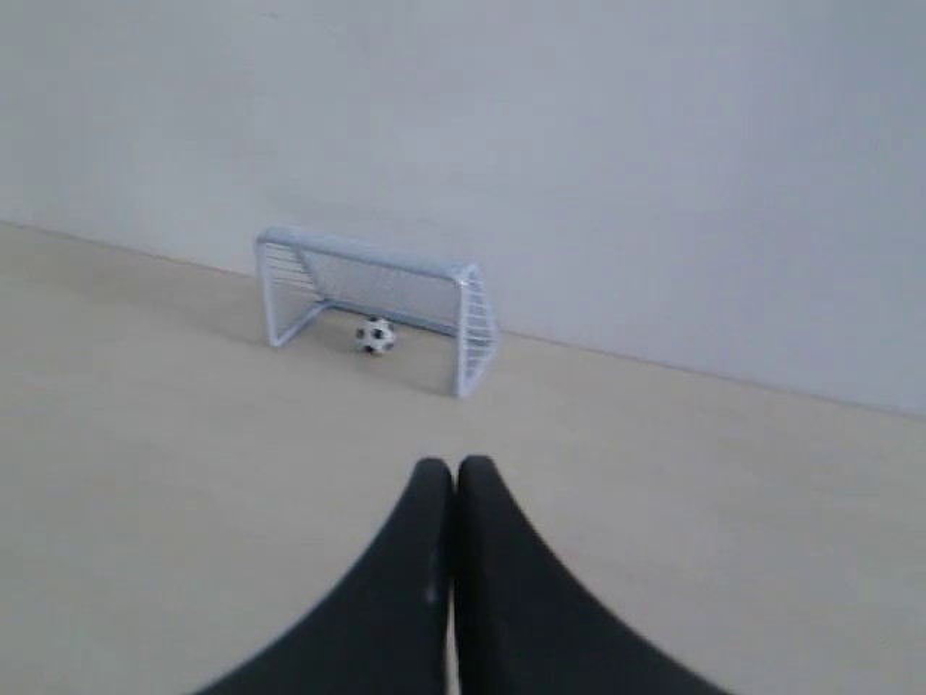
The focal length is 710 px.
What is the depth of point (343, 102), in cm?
63.5
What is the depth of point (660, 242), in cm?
59.3
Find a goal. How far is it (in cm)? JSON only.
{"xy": [368, 258], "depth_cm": 59.3}
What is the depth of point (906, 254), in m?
0.525
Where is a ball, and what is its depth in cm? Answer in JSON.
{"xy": [375, 335], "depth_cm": 68.4}
